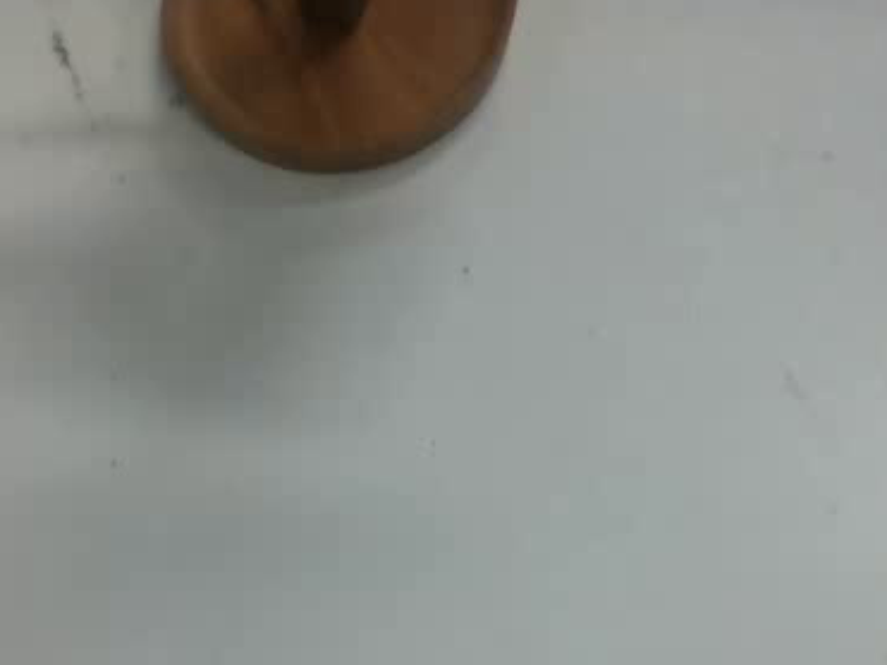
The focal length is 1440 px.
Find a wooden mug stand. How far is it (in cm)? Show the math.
Position in the image: (331, 53)
Endpoints: (168, 56), (500, 56)
Size in pixels = 500 - 168 = 332 px
True size ~ 13.7 cm
Distance from the camera = focal length * true size / size in pixels = 1440 * 13.7 / 332 = 59.4 cm
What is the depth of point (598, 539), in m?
0.52
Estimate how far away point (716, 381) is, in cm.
53.9
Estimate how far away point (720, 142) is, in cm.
57.4
